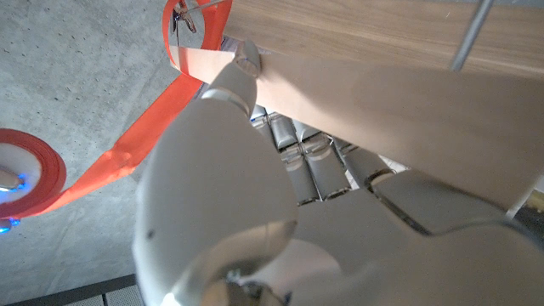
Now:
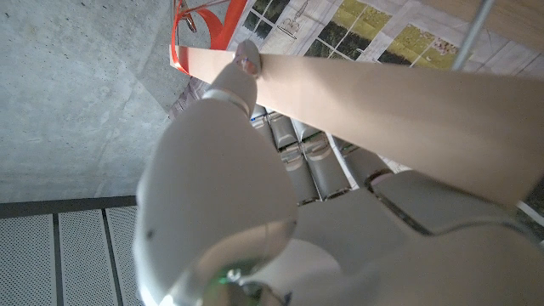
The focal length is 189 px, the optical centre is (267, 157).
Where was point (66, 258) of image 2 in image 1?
out of view
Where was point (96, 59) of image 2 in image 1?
[64, 143]
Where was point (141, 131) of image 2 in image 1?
[110, 206]
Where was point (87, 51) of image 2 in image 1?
[55, 138]
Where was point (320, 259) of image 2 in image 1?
moved
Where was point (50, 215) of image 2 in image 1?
out of view
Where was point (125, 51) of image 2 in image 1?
[96, 133]
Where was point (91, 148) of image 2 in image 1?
[49, 234]
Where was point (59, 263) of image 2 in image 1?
out of view
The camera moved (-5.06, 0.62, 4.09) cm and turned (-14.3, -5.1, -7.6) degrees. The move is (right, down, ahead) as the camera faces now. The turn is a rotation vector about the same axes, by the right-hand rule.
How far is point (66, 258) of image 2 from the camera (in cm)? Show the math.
Match in image 1: out of view, so can't triangulate
Estimated depth ≈ 93.9 cm
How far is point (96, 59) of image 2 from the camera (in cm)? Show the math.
Match in image 1: (64, 143)
Lens distortion: small, but non-square pixels can throw off triangulation
Estimated depth ≈ 74.8 cm
